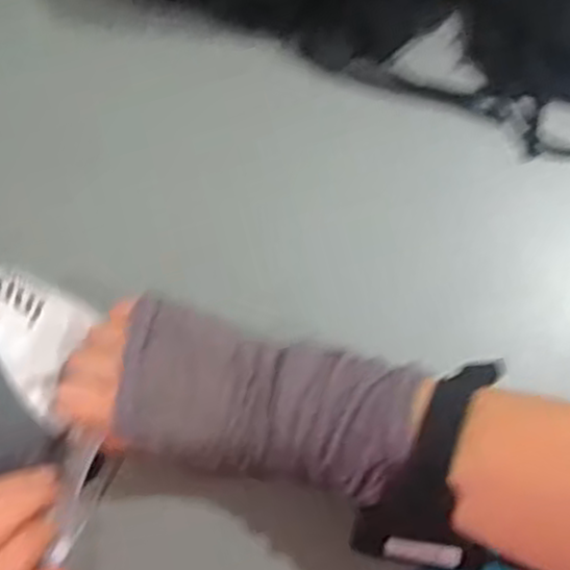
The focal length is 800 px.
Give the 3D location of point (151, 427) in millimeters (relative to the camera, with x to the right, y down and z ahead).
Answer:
(-73, 78, 428)

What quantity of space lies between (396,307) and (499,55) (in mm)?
193

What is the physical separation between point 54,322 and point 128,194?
0.130 meters

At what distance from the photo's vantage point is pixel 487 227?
1.951 feet

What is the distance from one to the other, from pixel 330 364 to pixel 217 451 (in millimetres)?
79

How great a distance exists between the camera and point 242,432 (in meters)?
0.433

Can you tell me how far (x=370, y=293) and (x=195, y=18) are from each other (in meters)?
0.237

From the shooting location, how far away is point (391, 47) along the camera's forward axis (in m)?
0.608

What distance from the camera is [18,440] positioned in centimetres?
45.0

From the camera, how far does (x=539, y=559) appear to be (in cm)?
38.6

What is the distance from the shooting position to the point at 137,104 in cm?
58.3

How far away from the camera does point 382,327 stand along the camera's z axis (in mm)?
594

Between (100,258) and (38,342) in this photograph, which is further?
(100,258)

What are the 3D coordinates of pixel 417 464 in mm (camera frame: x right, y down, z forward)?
(64, 88, 400)

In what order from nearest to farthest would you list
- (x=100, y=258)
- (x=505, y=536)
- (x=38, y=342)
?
(x=505, y=536), (x=38, y=342), (x=100, y=258)

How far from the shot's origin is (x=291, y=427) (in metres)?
0.430

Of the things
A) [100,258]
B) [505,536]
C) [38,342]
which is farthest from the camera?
[100,258]

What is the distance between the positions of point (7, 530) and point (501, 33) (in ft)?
1.548

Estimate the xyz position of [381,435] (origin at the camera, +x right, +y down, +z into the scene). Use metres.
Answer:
(0.047, 0.075, 0.407)

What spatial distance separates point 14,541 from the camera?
394 millimetres

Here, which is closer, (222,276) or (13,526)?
(13,526)

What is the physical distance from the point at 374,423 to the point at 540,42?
328mm

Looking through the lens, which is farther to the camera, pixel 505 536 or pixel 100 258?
pixel 100 258
